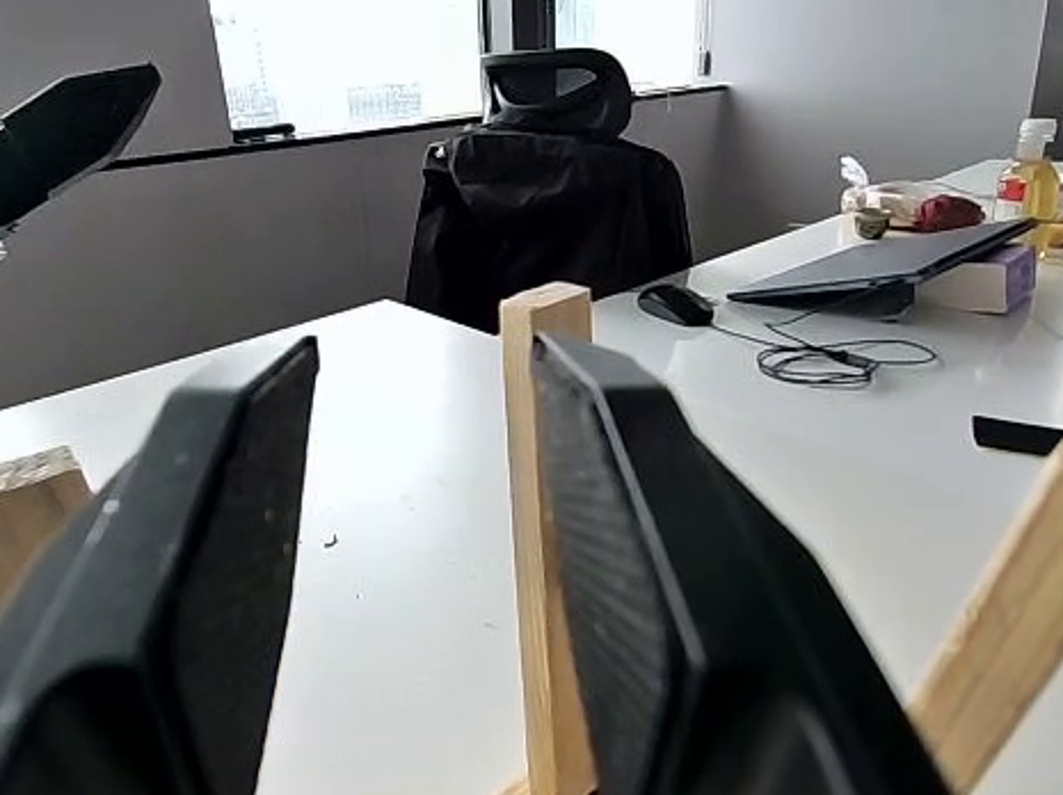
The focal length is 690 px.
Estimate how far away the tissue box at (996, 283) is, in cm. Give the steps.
Physical size ~ 12.3 cm
Opposite edges: (940, 305), (1034, 269)
Size in pixels = sqrt((1034 - 940)**2 + (305 - 269)**2) = 101 px
Depth = focal length * physical size / size in pixels = 690 * 12.3 / 101 = 84.0 cm
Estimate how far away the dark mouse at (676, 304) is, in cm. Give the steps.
Physical size ~ 10.0 cm
Opposite edges: (638, 295), (711, 313)
Size in pixels = sqrt((711 - 638)**2 + (313 - 295)**2) = 75 px
Depth = focal length * physical size / size in pixels = 690 * 10.0 / 75 = 92.0 cm
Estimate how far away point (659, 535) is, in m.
0.06
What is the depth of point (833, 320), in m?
0.84
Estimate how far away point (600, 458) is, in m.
0.07
